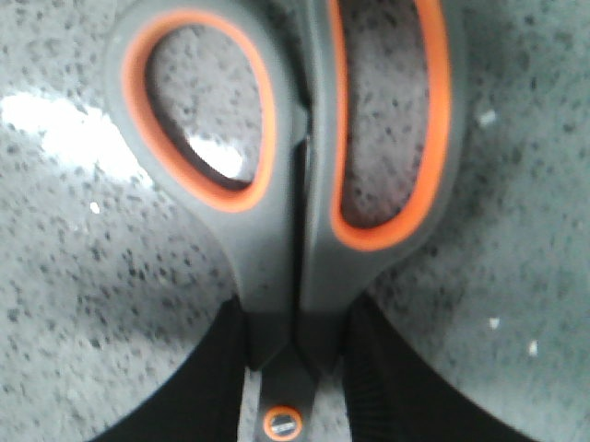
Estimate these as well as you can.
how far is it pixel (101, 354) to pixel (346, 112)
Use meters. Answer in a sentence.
The distance from pixel (101, 354) to pixel (346, 112) is 0.087 m.
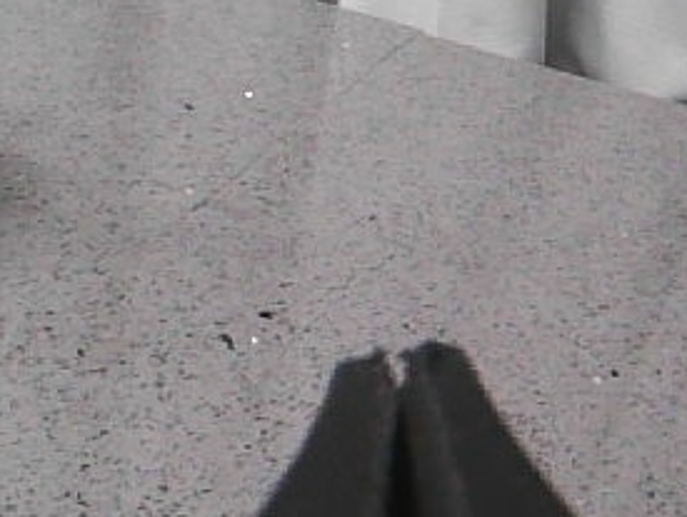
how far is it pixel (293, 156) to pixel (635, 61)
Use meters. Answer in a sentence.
The distance from pixel (293, 156) to pixel (635, 61) is 0.241 m.
